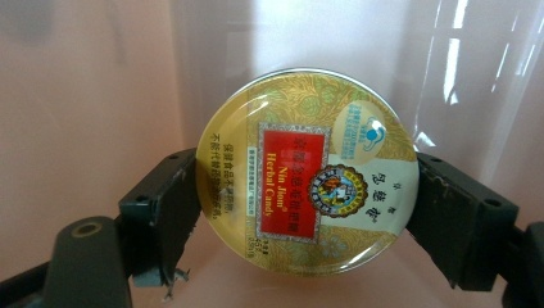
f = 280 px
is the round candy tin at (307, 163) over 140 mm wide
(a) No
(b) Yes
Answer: a
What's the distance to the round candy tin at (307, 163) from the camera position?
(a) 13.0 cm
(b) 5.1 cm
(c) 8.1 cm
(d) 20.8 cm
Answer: c
